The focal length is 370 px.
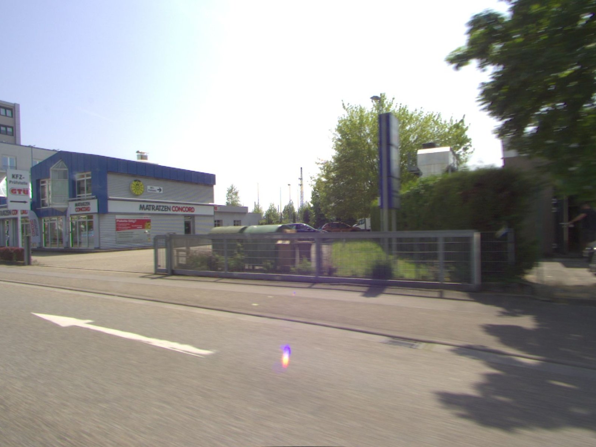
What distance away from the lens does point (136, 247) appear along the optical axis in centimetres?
2765

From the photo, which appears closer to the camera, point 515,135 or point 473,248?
point 473,248

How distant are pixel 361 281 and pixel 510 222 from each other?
3405mm

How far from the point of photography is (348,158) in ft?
104

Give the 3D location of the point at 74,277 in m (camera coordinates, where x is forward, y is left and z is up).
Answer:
(12.03, 7.33, -1.69)

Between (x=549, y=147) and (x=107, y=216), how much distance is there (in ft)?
88.5

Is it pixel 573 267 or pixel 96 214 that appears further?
pixel 96 214

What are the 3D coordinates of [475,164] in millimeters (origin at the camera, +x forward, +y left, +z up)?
(8440, -4109, 1310)

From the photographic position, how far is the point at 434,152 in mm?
26019

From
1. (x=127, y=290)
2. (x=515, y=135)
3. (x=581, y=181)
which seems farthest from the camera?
(x=127, y=290)

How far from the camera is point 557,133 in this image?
7.77 meters

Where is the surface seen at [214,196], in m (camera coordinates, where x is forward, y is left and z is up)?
(36.34, 8.27, 2.55)

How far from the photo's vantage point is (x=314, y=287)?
8668mm

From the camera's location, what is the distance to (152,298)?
8352 mm

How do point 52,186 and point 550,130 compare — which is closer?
point 550,130

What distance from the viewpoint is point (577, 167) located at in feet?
22.1

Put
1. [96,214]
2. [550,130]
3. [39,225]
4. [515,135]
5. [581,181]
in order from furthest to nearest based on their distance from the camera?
[39,225]
[96,214]
[515,135]
[550,130]
[581,181]

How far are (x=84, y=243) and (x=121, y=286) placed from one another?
20960 mm

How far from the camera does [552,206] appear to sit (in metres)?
13.4

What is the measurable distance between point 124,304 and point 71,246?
24.8 m

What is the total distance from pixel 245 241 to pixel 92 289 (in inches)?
167

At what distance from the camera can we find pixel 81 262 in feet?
55.2

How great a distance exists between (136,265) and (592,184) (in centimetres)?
1477
